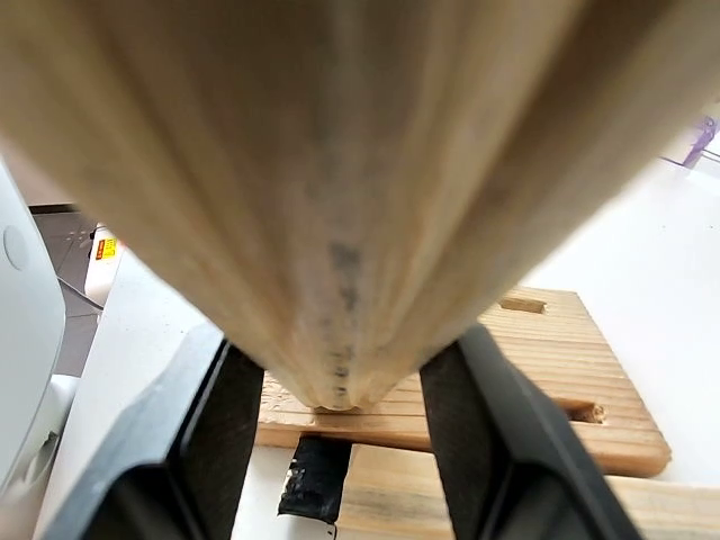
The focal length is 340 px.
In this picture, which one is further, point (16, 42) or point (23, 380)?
point (23, 380)

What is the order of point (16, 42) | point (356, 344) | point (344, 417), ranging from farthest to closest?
1. point (344, 417)
2. point (356, 344)
3. point (16, 42)

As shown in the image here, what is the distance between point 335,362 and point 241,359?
20mm

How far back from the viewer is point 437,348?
0.237 ft

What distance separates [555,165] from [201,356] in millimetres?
66

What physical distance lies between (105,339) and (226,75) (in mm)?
271

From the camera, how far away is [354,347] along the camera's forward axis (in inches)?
2.71

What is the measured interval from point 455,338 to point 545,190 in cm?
3.6

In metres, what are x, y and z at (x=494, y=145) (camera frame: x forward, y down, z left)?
(0.038, -0.016, -0.016)

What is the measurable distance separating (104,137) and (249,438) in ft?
0.213

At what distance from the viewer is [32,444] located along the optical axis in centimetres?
17.6

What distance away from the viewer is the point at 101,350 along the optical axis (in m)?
0.235

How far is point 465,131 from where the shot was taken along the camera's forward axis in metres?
0.037

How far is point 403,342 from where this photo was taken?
0.228 feet

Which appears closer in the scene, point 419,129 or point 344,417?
point 419,129

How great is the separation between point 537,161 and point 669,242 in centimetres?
47.0

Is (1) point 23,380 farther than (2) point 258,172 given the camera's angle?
Yes

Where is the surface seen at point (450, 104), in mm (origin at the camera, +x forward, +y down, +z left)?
(35, -19, -10)

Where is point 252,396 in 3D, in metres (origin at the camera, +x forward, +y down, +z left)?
(0.079, 0.025, 0.023)

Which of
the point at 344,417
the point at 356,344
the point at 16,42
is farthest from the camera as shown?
the point at 344,417

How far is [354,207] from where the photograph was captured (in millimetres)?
43

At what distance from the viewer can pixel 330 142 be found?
0.122 ft

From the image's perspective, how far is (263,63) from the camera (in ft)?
0.105
